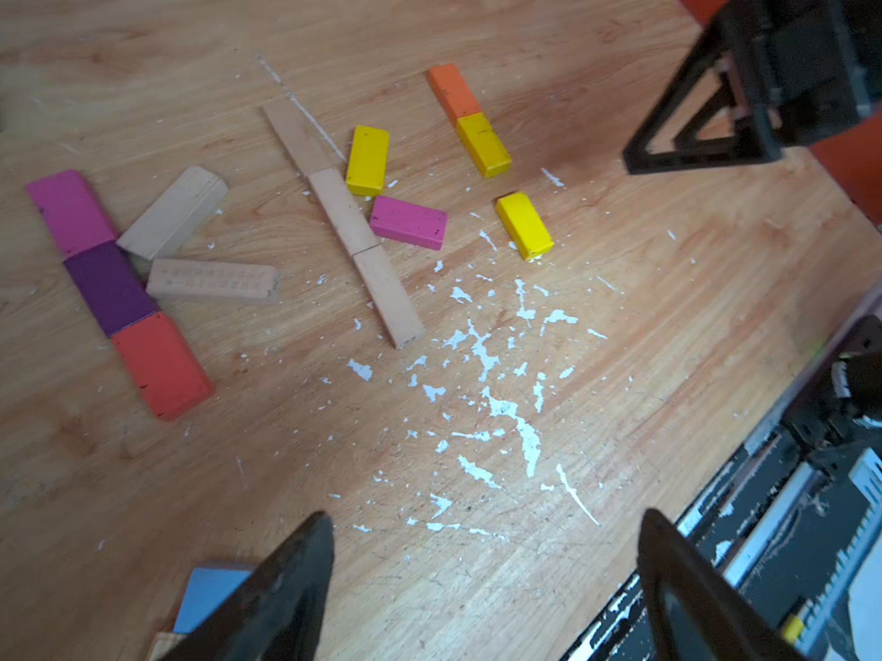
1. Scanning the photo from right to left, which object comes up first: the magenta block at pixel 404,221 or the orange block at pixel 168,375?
The magenta block
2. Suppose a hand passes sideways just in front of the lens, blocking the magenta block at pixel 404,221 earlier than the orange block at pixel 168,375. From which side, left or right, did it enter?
Right
